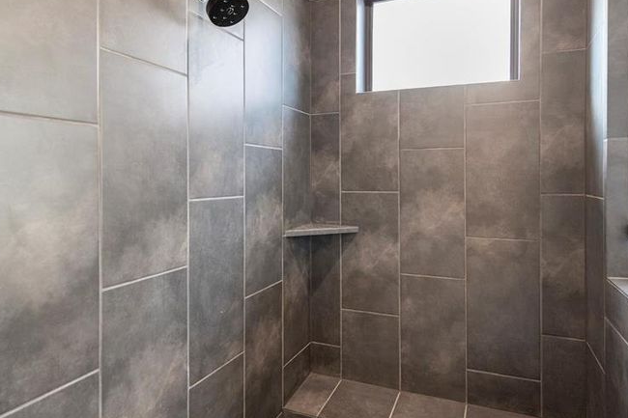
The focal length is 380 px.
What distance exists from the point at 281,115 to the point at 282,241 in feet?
1.87

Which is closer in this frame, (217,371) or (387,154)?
(217,371)

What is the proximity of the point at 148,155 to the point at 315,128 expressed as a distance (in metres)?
1.07

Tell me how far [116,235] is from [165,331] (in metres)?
0.34

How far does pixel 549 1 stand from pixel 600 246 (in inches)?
40.3

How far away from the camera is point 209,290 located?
4.26ft

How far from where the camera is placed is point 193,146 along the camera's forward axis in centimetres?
120

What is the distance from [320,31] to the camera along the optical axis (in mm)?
1906

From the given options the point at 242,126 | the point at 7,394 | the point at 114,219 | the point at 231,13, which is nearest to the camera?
the point at 7,394

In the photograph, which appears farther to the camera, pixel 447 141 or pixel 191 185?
pixel 447 141

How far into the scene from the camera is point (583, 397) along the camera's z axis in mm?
1598

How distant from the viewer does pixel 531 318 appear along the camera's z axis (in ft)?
5.38

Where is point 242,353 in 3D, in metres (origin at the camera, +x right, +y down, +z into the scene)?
(-0.27, 0.54, 1.48)

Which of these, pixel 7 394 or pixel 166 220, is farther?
pixel 166 220

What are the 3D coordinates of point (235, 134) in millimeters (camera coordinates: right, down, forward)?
(-288, -276, 1390)

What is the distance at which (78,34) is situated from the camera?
33.3 inches

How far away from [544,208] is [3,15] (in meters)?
1.83

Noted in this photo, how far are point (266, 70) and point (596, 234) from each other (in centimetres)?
143

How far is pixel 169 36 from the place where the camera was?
3.55 feet

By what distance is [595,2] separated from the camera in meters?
1.33

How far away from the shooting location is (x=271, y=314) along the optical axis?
166cm

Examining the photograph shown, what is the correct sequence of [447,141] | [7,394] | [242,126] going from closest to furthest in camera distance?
[7,394]
[242,126]
[447,141]

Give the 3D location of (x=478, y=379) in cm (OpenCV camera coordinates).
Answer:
(75, 77, 174)
